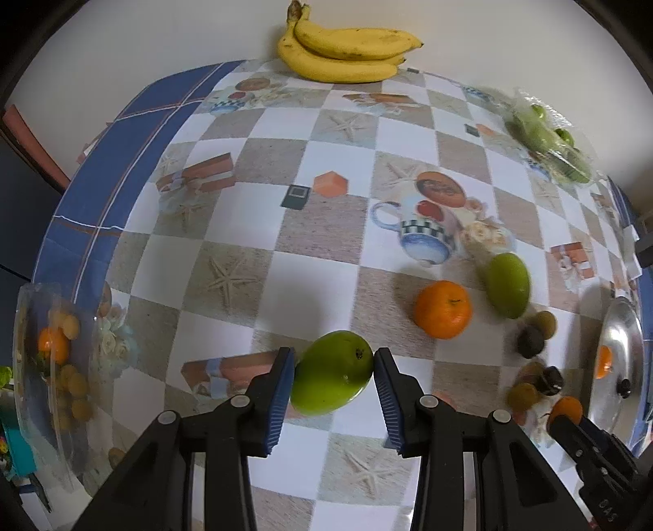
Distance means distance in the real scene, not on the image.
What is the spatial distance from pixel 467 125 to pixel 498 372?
0.29 meters

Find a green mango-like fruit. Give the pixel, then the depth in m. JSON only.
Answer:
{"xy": [333, 372], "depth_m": 0.106}

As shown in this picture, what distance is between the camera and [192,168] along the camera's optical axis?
210 millimetres

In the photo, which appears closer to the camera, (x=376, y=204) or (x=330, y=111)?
(x=376, y=204)

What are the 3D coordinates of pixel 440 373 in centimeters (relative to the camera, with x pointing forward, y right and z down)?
(16.3, 8.0, 6.2)

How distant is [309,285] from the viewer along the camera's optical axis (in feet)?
0.59

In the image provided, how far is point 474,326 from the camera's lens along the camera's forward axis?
173 mm

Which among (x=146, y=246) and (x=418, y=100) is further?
(x=418, y=100)

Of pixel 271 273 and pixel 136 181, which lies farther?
pixel 136 181

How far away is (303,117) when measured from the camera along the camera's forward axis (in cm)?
22.8

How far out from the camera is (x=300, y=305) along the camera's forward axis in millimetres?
176

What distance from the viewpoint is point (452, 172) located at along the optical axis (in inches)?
8.32

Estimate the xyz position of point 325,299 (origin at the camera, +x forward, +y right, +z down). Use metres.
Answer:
(0.177, -0.004, 0.008)

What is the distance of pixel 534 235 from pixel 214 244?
31.1 centimetres

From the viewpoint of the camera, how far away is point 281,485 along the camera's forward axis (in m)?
0.14

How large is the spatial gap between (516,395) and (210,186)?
12.67 inches

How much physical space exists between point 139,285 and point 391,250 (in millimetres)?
220

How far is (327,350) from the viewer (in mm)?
111

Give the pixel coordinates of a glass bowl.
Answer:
(36, 367)
